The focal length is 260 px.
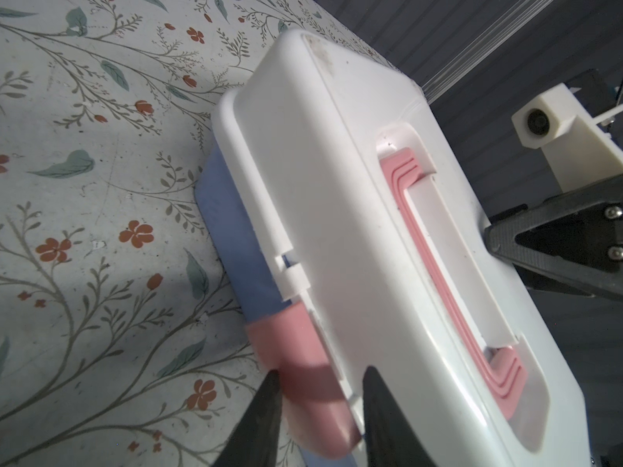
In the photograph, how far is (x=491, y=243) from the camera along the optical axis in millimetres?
154

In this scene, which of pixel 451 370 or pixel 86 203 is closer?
pixel 451 370

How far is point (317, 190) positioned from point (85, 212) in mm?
137

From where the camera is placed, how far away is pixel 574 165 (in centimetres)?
18.4

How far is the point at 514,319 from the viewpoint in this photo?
140 mm

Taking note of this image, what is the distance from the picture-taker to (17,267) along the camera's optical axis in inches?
5.06

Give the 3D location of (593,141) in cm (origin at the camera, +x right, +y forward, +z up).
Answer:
(19.1, 17.0, 5.9)

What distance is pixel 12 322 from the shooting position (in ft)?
0.40

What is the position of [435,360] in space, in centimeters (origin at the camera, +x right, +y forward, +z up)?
(4.4, 9.2, -4.2)

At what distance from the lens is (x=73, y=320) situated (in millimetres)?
133

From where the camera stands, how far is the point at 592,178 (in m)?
0.18

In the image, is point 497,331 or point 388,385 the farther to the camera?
point 497,331

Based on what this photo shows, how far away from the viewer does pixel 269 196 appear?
0.12 metres

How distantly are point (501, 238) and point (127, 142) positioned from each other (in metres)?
0.24

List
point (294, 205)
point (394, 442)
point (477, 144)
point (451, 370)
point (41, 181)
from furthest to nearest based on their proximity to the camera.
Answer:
point (477, 144) → point (41, 181) → point (294, 205) → point (451, 370) → point (394, 442)

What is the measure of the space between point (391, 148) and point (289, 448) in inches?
7.32

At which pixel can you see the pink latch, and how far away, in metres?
(291, 351), 0.100 metres

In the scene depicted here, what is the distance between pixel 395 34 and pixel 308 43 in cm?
63.7
